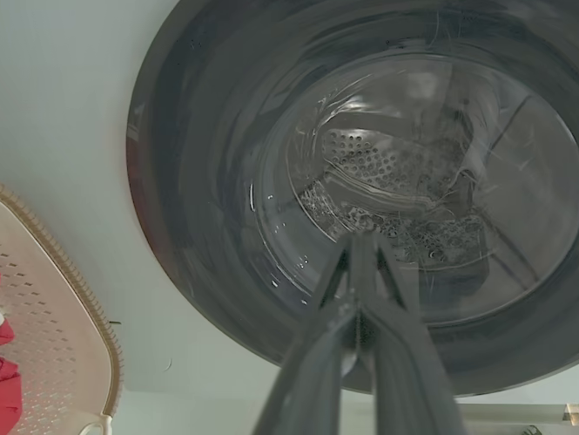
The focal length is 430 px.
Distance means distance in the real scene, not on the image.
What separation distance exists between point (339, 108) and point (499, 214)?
17.7 centimetres

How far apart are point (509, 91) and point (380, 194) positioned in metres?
0.15

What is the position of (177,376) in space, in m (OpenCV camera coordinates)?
(-0.143, 0.204, 0.563)

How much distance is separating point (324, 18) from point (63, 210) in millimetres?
311

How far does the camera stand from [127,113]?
1.206 feet

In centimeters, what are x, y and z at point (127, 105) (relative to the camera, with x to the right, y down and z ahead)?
(-12.8, -9.0, 36.4)

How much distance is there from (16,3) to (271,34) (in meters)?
0.20

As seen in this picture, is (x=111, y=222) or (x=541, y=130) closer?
(x=541, y=130)

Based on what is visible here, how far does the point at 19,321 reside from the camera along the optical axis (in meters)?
0.45

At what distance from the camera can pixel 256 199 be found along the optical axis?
0.40 meters

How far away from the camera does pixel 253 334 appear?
47.0cm

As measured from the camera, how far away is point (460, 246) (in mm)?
413

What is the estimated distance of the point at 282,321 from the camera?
46.9cm

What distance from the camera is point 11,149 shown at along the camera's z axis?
1.373ft

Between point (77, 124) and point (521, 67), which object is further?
point (77, 124)

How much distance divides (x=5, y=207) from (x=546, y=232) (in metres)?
0.46

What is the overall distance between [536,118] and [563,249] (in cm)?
12.3

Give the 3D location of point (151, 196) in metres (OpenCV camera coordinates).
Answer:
(-0.114, -0.017, 0.377)

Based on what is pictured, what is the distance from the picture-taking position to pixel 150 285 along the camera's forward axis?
0.47 m

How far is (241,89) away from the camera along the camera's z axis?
1.074 ft
